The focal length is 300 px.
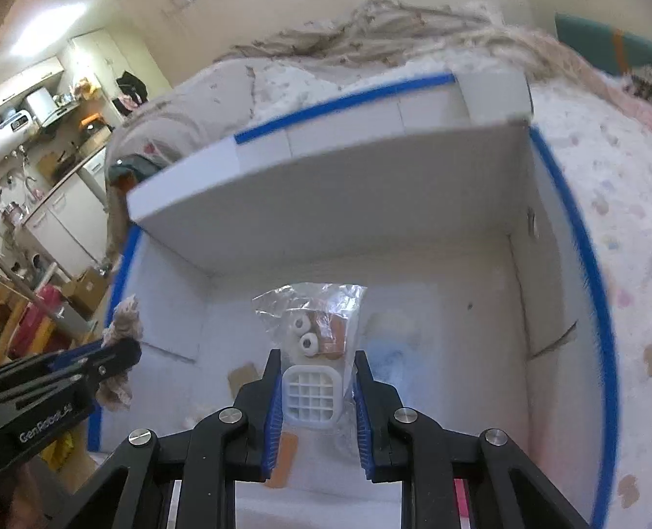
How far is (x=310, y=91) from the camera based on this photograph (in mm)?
848

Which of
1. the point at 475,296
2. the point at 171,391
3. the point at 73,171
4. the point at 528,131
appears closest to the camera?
the point at 528,131

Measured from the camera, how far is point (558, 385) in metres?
0.12

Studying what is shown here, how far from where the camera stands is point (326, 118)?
0.38 metres

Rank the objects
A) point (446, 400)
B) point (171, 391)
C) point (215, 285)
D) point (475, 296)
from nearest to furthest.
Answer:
point (446, 400)
point (475, 296)
point (171, 391)
point (215, 285)

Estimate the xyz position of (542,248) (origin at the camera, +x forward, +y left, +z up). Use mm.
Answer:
(152, -136, 12)

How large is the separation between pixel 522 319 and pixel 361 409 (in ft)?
0.57

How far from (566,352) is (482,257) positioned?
121 mm

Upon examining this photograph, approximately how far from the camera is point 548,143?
11.8 centimetres

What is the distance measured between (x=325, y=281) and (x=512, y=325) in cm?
16.8

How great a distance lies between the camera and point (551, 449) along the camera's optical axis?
4.48 inches

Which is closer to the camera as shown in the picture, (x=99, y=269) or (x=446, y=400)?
(x=446, y=400)

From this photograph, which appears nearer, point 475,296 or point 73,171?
point 475,296

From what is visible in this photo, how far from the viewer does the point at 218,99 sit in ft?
2.34

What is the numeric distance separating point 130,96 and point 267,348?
3419 millimetres

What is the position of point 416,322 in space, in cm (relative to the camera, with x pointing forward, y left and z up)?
(22.5, -7.1, -4.5)

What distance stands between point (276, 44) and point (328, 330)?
150.7cm

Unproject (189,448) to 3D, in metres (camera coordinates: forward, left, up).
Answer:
(0.058, 0.034, -0.045)

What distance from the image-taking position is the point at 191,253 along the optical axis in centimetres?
29.5

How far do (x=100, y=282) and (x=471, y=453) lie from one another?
2.37 m

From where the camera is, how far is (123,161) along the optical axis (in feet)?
1.50

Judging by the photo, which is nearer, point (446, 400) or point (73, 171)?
point (446, 400)

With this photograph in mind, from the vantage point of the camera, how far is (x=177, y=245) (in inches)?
11.07
